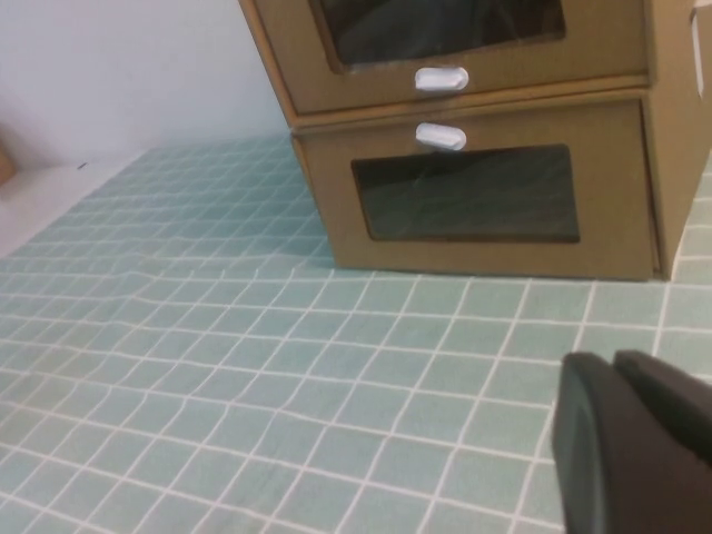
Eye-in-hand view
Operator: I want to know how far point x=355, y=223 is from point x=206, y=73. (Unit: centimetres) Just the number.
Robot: 60.4
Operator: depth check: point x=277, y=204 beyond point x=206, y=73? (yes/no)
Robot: no
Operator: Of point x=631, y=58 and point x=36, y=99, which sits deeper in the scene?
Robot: point x=36, y=99
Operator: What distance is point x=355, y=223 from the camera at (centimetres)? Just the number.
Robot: 59.3
